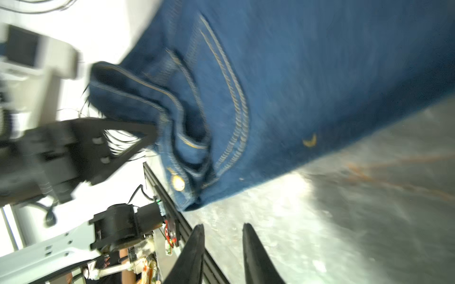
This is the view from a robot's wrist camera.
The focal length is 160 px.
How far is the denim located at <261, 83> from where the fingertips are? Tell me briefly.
Roughly 0.091 metres.
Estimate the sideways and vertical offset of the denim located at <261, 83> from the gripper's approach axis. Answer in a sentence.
Go 0.024 metres to the right and 0.073 metres up.
